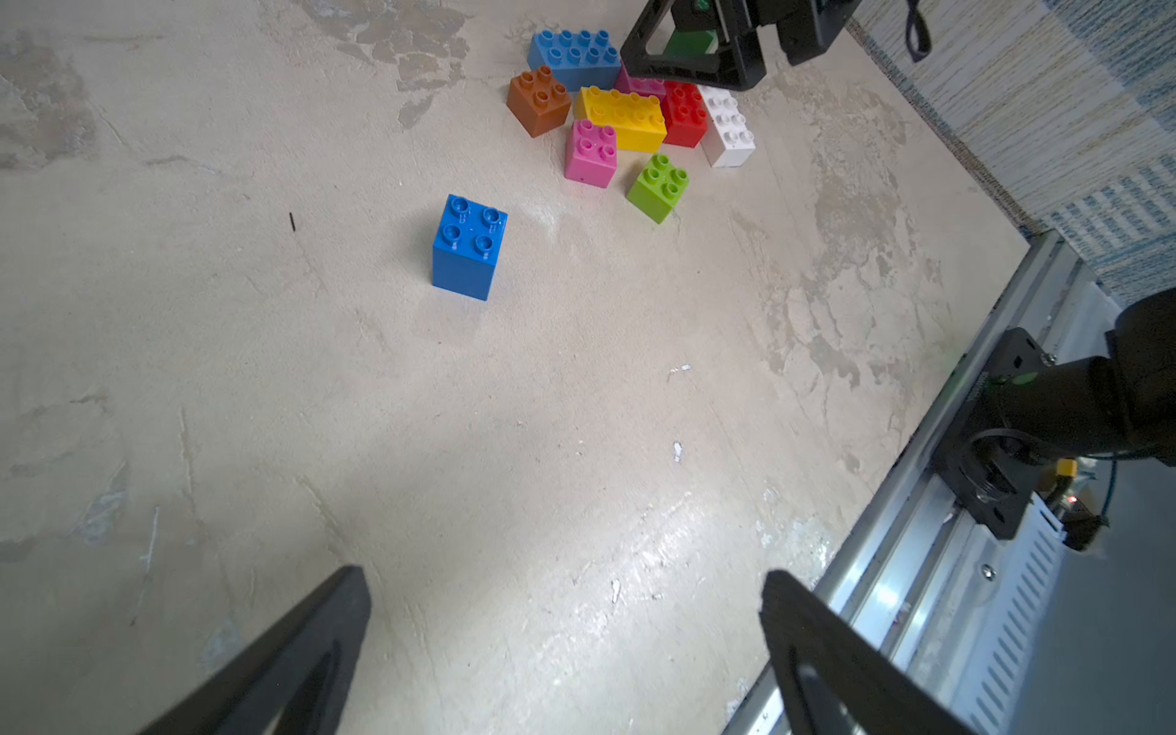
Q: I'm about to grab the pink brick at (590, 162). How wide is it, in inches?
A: ~1.3 in
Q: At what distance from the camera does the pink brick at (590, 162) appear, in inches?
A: ~10.7 in
